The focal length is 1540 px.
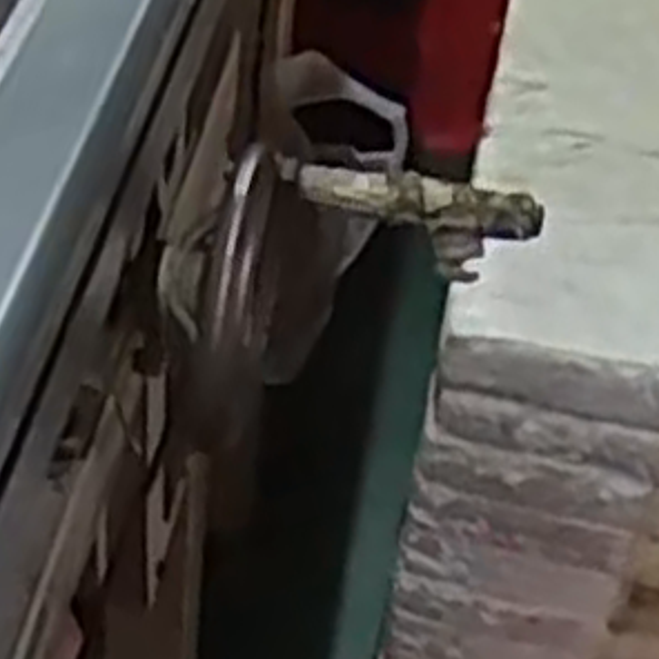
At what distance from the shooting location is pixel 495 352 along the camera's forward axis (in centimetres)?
77.2

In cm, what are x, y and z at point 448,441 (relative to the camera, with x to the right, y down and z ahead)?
(6.1, 5.8, 81.4)

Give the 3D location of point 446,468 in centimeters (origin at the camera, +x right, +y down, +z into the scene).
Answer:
(6.1, 7.4, 82.7)

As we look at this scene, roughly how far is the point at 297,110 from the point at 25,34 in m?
0.547

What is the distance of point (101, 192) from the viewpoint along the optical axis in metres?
0.416

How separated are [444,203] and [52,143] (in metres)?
0.129

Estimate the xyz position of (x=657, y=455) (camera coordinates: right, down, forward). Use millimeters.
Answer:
(163, 63, 793)

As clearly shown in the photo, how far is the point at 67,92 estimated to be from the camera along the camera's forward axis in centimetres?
43.3

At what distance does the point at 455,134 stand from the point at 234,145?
1283 mm

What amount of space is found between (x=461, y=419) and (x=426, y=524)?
8.4 cm

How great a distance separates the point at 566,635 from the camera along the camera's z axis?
894 mm

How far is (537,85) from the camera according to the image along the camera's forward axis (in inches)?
38.38

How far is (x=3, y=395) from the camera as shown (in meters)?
0.340

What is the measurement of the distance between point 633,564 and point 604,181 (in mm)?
214

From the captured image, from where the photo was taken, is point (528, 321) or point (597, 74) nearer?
point (528, 321)

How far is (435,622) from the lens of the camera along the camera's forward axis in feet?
2.991

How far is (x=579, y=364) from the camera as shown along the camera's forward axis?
0.770 m

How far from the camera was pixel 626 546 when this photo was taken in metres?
0.835

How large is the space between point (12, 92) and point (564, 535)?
19.61 inches
